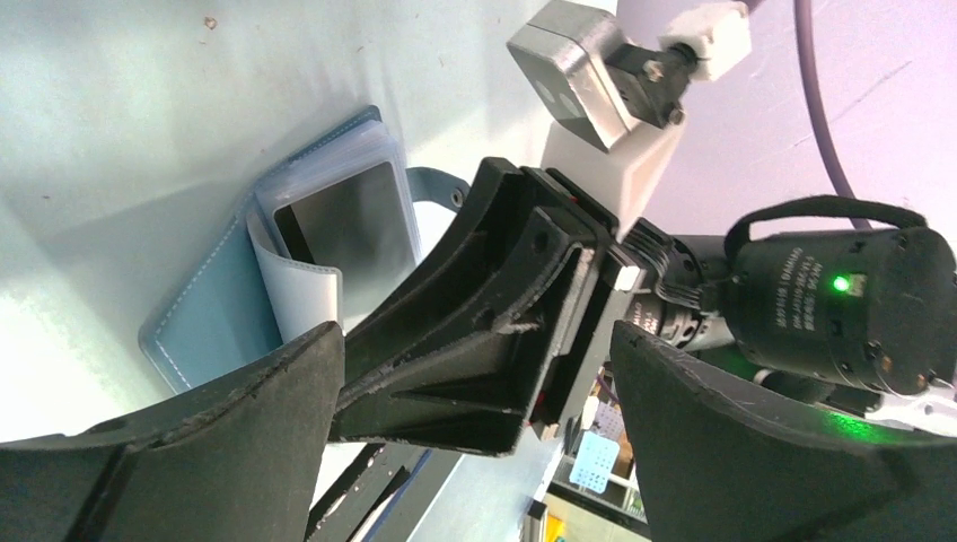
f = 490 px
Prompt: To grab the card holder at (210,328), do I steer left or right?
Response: The answer is left.

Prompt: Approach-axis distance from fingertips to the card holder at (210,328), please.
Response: Around 2.3cm forward.

